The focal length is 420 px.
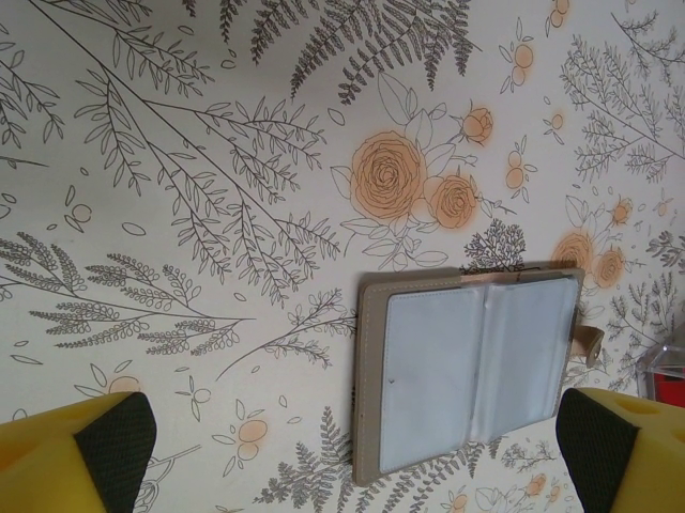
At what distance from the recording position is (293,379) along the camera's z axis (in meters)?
0.19

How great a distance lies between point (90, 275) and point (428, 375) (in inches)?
6.25

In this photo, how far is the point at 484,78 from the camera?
203 mm

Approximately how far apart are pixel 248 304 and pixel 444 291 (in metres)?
0.10

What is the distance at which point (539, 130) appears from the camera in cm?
22.6

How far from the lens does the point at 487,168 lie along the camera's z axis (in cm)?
21.5

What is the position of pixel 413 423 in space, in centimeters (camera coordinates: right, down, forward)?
(3.5, 8.6, 21.5)

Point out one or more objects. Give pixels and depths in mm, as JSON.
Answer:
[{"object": "card holder", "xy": [471, 373], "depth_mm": 226}]

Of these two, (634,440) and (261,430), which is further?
(261,430)

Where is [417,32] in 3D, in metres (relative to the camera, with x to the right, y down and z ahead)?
(0.031, -0.099, 0.182)

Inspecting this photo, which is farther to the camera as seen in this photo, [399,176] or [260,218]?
[399,176]

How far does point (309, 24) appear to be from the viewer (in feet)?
0.53

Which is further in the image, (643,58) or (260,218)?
(643,58)

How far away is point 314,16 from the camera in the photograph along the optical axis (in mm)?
161

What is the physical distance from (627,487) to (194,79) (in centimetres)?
16.4

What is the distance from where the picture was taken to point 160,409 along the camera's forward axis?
0.541 feet

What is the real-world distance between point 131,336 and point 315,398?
86mm

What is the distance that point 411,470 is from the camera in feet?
0.77
